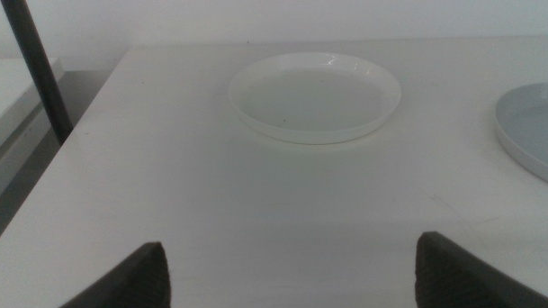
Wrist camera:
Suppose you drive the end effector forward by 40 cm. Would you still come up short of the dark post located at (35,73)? No.
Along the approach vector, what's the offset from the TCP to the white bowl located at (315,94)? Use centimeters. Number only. 36.2
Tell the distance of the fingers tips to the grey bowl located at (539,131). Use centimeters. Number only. 37.5
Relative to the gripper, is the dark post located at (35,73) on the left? Yes.
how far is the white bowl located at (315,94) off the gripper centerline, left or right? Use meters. 0.034 to the right
